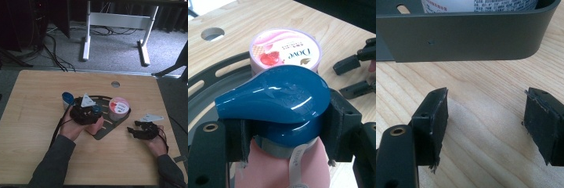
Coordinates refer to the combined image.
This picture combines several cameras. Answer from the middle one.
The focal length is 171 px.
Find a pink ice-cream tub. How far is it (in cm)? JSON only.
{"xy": [285, 48], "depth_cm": 22.6}
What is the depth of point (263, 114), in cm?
7.6
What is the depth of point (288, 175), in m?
0.086
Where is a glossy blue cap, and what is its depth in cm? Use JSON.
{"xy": [275, 100], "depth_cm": 7.6}
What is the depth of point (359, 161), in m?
0.071
